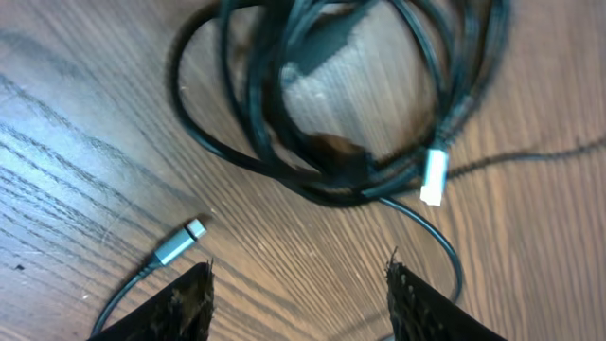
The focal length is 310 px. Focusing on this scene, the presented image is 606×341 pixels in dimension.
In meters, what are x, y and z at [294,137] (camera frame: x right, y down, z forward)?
(-0.005, -0.017, 0.154)

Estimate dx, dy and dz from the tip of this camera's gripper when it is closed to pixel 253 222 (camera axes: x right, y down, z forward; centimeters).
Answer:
(-2.7, -0.6, 7.4)

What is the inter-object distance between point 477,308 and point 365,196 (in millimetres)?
184

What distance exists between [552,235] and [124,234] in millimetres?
312

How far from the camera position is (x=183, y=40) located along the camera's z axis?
123 mm

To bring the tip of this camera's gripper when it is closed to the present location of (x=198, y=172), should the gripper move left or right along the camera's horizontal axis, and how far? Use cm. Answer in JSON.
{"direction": "left", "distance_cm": 5.0}

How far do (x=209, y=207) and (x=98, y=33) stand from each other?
8.8 centimetres

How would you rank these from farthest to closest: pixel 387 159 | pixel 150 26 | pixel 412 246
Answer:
pixel 412 246 → pixel 387 159 → pixel 150 26

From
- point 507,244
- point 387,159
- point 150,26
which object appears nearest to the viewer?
point 150,26

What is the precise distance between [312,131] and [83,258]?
131 millimetres

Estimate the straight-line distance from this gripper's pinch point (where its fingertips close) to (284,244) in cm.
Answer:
8.8

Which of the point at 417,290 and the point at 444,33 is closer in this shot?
the point at 417,290

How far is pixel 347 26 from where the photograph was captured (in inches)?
5.39

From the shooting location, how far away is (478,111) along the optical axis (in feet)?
0.58

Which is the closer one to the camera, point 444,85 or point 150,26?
point 150,26

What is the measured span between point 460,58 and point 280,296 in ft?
0.57

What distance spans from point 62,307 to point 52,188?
0.07m

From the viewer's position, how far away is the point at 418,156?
17.4 centimetres

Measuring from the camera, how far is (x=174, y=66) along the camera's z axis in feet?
0.41

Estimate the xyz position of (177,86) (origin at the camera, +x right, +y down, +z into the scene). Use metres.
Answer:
(-0.054, -0.036, 0.130)

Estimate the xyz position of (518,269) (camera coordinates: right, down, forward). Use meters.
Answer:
(0.184, 0.084, 0.261)

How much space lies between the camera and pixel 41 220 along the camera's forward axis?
0.457 ft

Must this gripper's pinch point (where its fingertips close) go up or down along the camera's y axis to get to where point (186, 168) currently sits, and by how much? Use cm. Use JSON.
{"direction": "up", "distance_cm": 3.5}

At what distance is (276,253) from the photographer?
0.600ft

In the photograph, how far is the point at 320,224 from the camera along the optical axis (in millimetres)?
182

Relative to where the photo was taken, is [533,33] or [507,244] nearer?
[533,33]

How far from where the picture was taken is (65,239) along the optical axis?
14.6cm
